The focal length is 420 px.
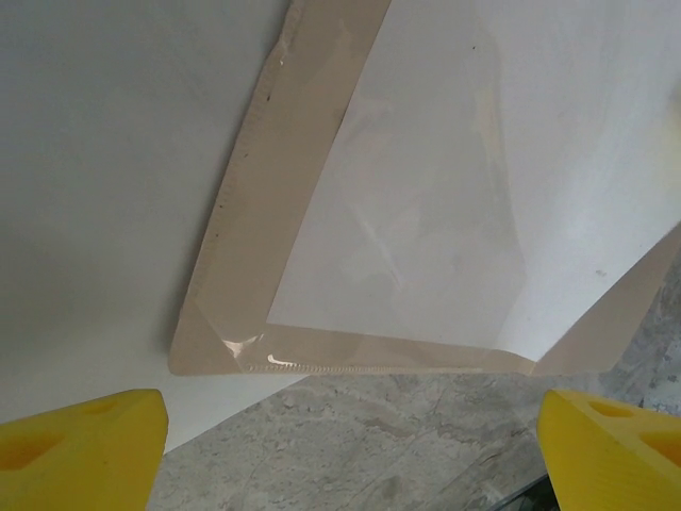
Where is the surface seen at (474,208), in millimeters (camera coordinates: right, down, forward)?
(58, -22, 189)

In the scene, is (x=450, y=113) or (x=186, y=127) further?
(x=450, y=113)

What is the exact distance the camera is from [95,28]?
0.086 meters

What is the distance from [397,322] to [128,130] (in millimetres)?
129

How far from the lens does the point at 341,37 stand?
0.395 ft

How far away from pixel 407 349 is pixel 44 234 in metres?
0.151

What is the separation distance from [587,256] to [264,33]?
0.273m

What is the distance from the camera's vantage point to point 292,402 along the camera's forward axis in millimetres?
162

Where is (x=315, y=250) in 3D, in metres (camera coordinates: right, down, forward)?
(-0.010, -0.002, 0.142)

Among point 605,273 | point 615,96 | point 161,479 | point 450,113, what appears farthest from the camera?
point 605,273

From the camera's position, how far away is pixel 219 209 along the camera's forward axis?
0.117 m

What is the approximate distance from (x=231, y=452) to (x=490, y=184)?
0.155 meters

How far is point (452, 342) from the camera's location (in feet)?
0.725

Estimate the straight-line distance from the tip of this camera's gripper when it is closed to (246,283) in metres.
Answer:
0.056

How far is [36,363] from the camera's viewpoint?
0.335 feet

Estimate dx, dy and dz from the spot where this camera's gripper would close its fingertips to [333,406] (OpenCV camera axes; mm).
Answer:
(-7, 30, 87)

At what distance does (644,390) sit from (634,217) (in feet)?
1.439

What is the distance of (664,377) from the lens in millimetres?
684

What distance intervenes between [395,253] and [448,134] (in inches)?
2.00

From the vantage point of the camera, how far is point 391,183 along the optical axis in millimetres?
153

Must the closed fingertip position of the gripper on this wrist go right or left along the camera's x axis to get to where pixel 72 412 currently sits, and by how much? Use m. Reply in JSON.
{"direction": "left", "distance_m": 0.053}

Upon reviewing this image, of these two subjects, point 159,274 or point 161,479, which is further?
point 161,479

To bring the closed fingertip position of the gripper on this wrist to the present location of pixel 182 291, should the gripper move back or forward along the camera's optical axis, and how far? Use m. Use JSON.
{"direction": "forward", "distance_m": 0.026}

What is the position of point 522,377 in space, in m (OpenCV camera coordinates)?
(0.129, 0.088, 0.302)

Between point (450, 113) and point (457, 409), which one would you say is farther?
point (457, 409)

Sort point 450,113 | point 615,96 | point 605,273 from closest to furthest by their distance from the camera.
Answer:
point 450,113 < point 615,96 < point 605,273

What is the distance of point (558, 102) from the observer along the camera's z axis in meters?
0.200
